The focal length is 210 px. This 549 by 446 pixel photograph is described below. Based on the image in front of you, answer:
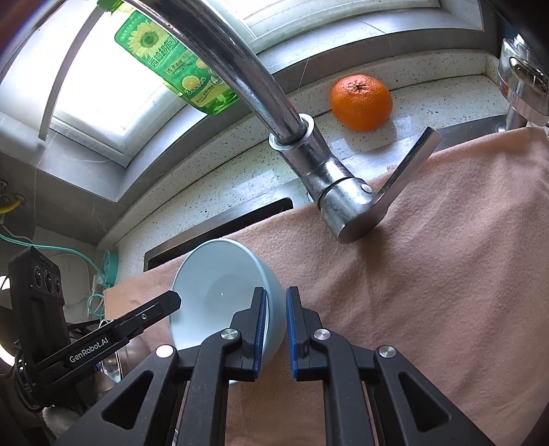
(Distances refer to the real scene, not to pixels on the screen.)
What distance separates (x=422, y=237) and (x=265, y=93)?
14.2 cm

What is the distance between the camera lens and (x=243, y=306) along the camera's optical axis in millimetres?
161

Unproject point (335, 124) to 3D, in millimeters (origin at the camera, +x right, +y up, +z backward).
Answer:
(78, 149, -242)

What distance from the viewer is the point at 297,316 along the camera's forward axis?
0.303 ft

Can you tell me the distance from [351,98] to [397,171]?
0.135 meters

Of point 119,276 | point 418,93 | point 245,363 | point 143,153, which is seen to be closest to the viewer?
point 245,363

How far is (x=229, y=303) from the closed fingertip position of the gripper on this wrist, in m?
0.059

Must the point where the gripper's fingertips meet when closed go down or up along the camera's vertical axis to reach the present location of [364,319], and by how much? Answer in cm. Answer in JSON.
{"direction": "down", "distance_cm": 2.3}

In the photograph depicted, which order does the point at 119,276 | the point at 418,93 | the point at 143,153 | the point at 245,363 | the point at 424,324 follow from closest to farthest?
the point at 245,363
the point at 424,324
the point at 418,93
the point at 143,153
the point at 119,276

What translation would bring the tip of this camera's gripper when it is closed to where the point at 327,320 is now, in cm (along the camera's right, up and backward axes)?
(3.9, -2.7, -2.4)

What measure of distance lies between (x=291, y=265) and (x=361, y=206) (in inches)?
3.28

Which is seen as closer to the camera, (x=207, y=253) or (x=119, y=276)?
(x=207, y=253)

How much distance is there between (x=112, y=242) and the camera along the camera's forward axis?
1.757ft

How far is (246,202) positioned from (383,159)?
0.585 feet

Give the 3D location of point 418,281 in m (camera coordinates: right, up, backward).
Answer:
(0.101, -0.030, -0.124)

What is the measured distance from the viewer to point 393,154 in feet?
0.621

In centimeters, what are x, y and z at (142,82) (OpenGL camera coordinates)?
(-26.3, 30.9, -27.0)

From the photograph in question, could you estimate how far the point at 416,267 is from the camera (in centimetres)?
12.7

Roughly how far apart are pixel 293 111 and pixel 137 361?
0.337m

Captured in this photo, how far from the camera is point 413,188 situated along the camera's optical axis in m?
0.140

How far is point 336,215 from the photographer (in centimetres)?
13.3

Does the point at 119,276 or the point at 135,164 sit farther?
the point at 119,276

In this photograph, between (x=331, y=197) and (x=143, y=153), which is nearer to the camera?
(x=331, y=197)

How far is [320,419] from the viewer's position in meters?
0.128

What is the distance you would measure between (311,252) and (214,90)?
8.37 inches

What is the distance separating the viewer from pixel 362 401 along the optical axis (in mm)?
43

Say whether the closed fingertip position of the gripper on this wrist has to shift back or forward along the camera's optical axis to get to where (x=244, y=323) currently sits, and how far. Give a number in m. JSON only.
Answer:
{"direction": "back", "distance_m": 0.041}
